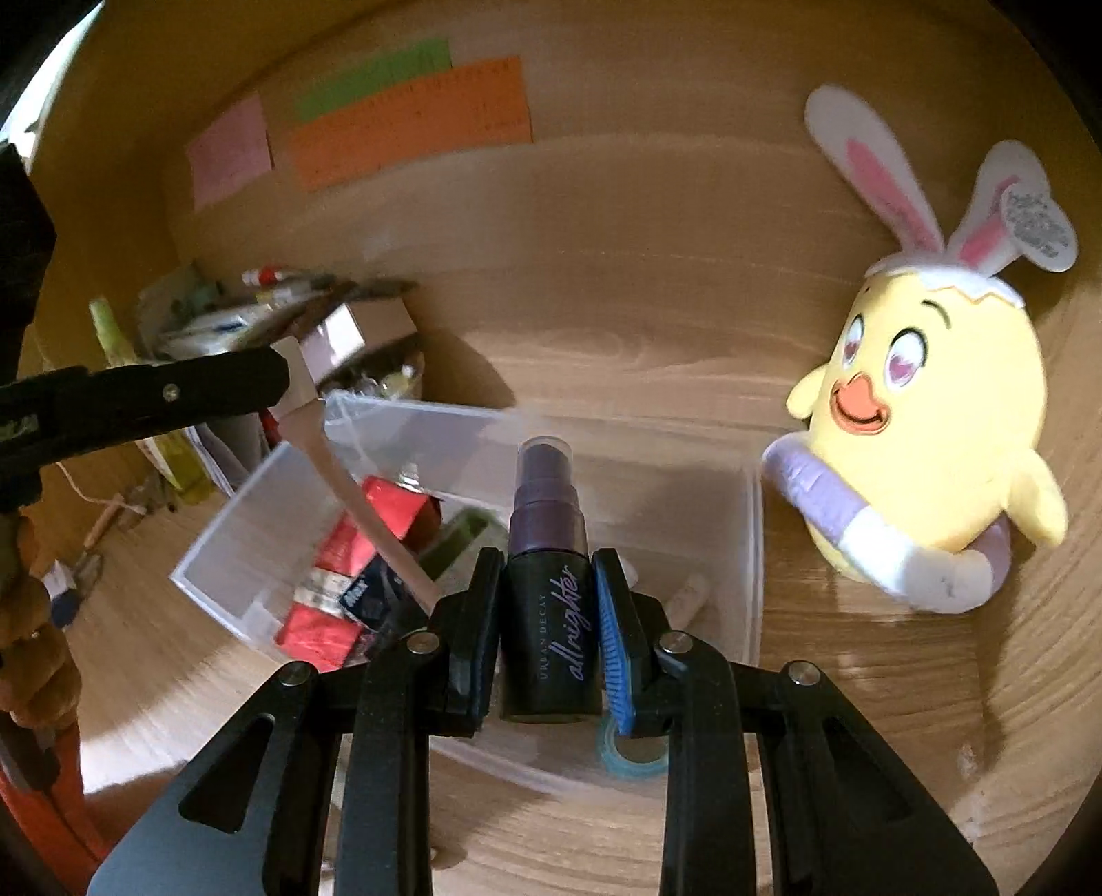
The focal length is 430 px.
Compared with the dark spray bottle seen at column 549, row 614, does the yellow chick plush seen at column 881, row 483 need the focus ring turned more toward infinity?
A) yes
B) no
A)

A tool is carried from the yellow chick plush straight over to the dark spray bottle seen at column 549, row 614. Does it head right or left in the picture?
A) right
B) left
B)

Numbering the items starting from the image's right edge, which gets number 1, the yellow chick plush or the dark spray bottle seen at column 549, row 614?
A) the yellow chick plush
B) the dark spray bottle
A)

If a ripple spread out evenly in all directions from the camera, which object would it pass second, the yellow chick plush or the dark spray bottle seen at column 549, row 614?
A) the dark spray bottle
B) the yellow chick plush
B)

